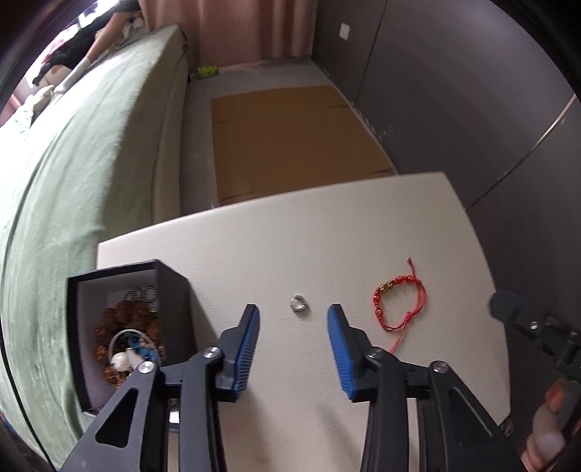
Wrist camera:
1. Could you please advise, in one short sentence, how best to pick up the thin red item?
Please pinch it gently by its beaded section and lift slowly so the loose cord doesn't snag.
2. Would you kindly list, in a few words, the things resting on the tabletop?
Black box, small silvery object, red string bracelet
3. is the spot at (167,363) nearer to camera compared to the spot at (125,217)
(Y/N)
Y.
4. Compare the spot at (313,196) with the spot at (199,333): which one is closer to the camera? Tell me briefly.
Closer: the spot at (199,333)
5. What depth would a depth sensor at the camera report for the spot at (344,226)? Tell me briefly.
Looks like 8.1 in.
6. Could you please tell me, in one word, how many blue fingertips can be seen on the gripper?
Two
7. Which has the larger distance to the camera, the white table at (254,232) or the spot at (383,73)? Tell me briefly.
The spot at (383,73), I'd say.
